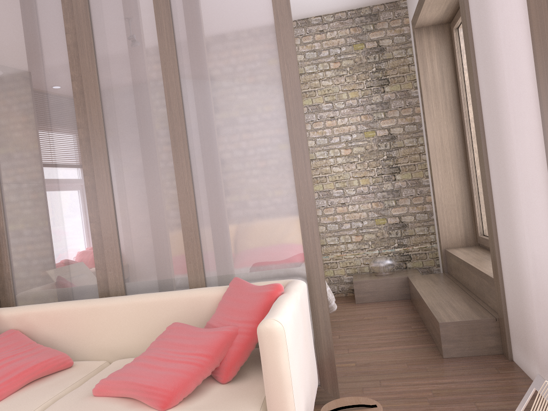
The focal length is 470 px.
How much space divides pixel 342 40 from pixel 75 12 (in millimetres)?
3263

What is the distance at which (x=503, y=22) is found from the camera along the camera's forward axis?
2.46m

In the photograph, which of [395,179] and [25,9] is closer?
[25,9]

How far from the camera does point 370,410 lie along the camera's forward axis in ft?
5.91

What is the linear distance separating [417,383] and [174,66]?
7.73 feet

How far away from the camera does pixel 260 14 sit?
271 cm

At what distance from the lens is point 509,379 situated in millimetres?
2709

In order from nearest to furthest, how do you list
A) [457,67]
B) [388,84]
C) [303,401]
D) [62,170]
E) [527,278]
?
1. [303,401]
2. [527,278]
3. [62,170]
4. [457,67]
5. [388,84]

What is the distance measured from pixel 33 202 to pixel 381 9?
4188 mm

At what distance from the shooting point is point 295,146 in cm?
268

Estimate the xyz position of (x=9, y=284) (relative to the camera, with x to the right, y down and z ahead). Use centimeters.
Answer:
(-173, 52, 310)

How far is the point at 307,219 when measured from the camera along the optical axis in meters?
2.68

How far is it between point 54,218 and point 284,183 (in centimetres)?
152

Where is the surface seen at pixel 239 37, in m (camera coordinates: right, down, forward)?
(-0.20, -0.97, 2.73)

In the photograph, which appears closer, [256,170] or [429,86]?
[256,170]

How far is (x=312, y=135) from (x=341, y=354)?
2.76 meters

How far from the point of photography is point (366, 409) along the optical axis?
1.81 m

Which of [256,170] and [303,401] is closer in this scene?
[303,401]

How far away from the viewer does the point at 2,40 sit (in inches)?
121

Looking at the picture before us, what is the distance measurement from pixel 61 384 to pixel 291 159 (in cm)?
163

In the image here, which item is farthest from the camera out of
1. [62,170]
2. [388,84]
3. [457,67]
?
[388,84]

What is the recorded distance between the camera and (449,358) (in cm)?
314

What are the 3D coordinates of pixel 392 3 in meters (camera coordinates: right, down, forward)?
(1.32, -2.26, 5.32)
